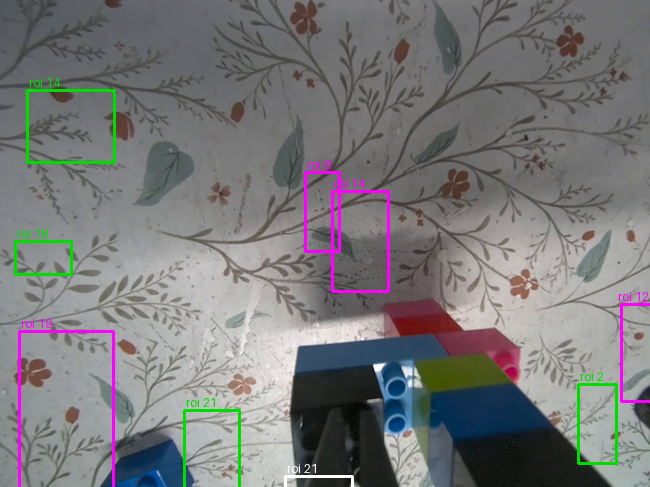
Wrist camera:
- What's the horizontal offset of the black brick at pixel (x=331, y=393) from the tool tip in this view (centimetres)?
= 1.0 to the left
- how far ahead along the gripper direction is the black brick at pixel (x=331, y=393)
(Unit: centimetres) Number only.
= 0.7
